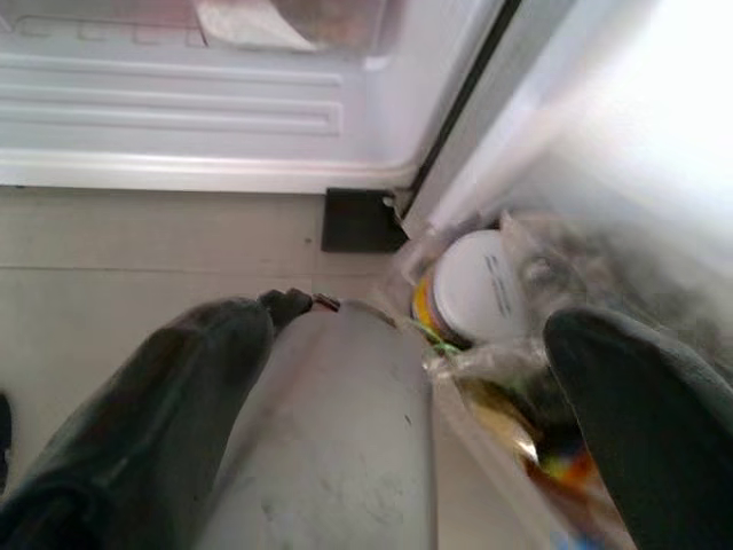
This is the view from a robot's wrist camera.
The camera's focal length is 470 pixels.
Judging from the image, how far is pixel [18, 385] from pixel [339, 46]? Give it in centimetres. Use a full sentence.
A straight line from pixel [18, 385] to pixel [339, 46] would be 43.0 centimeters long.
Is pixel [305, 173] located more distant from the camera compared to pixel [605, 375]? Reply YES or NO.
YES
How far away from the viewer does pixel [488, 143] sit? Give it in centimetres. Use a full sentence.
The range from the camera to pixel [488, 143] is 27.6 centimeters.
What distance separates pixel [546, 53] from pixel [488, 143]? Give it in centimetres. Use a full sentence.
Measured in 3D, the distance from pixel [546, 53] to pixel [488, 143] is 6.9 centimeters.
I'd like the distance from the camera to pixel [18, 385]. Give it in centimetres. Use a full sentence.
The camera is separated from pixel [18, 385] by 42.1 centimeters.
What's the range from the camera to pixel [357, 238]? Give it in centimetres. Use a full sentence.
From where the picture was taken, pixel [357, 238] is about 46.1 centimeters away.
Between pixel [546, 53] and pixel [339, 46], how much farther out is the latter? Give it in centimetres. Use a full sentence.
The camera's distance to pixel [339, 46] is greater than its distance to pixel [546, 53] by 19.9 centimeters.
